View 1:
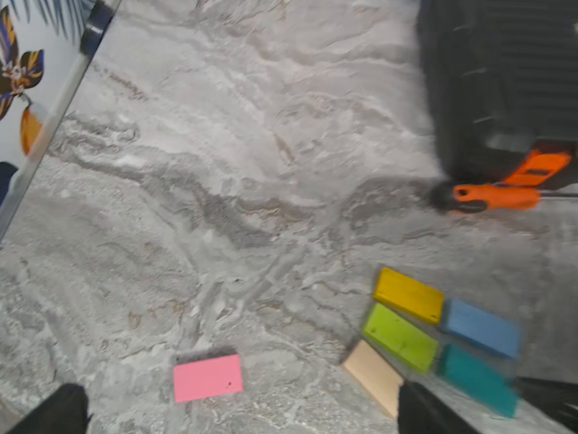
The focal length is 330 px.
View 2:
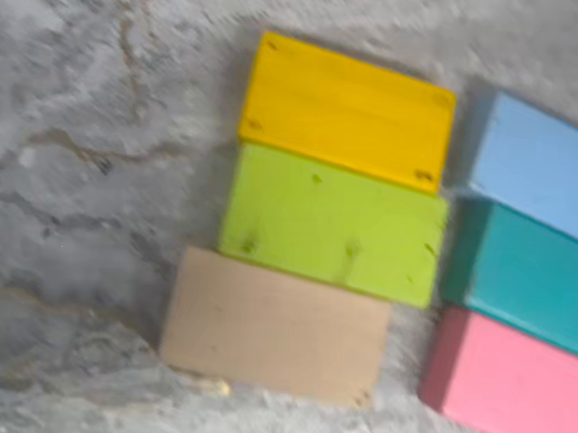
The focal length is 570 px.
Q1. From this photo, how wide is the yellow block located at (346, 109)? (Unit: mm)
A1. 28

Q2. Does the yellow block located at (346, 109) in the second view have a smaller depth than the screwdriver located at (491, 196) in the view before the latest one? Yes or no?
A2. yes

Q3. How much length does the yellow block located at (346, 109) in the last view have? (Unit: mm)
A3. 60

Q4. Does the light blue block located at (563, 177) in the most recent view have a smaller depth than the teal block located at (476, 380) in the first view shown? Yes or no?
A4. yes

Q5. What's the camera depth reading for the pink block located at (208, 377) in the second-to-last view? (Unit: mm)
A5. 294

